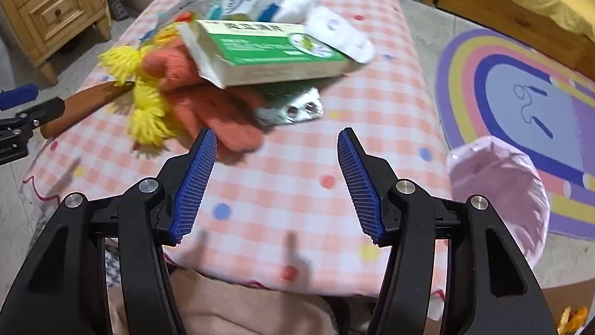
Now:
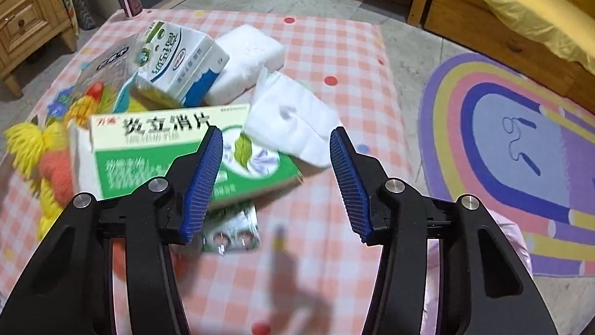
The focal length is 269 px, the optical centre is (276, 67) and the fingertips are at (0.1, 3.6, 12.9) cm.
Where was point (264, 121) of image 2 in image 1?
[318, 29]
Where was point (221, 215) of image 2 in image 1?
[292, 93]
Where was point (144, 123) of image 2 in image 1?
[238, 25]
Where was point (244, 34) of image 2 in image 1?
out of view
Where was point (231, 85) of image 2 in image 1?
[288, 17]
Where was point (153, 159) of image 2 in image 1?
[253, 40]
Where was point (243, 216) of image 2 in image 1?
[308, 93]
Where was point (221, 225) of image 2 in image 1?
[292, 100]
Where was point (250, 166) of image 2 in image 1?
[314, 51]
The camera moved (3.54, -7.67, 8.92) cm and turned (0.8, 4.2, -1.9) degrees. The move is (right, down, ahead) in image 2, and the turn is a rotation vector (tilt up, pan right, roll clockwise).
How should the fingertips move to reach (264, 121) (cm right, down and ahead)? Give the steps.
Same point in image 1: (318, 29)
Lens distortion: small
Corrected for the turn = (318, 29) rotated by (-0.8, -4.2, 1.9) degrees = (299, 34)
Disparity in y = 34 - 121 = -87 px
Pixels from centre = 34 - 67 = -33 px
Depth = (focal length × move down - pixels from centre × move ahead) / disparity = (269 × (-7.67) - (-33) × 8.92) / (-87) = (-2063.23 - (-294.36)) / (-87) = -1768.87 / (-87) = 20.3 cm
Right of the camera = (x - centre x) × depth / focal length = (264 - 276) × 20.3 / 269 = -0.9 cm
Down from the camera = (y - centre y) × depth / focal length = (121 - 67) × 20.3 / 269 = 4.1 cm
Offset = (right, down, depth) - fingertips = (-0.9, 4.1, 20.3) - (0.1, 3.6, 12.9) = (-1.0, 0.5, 7.4) cm
Between the fingers? no
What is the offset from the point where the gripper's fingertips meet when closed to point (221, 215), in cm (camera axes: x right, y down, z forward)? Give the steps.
Same point in image 1: (292, 93)
Lens distortion: too large to triangulate
Depth ≈ 17.0 cm
Right of the camera ≈ -3.9 cm
Down from the camera ≈ 10.7 cm
Offset = (right, down, depth) - fingertips = (-3.9, 10.7, 17.0) - (0.1, 3.6, 12.9) = (-4.0, 7.1, 4.1) cm
Between the fingers? no
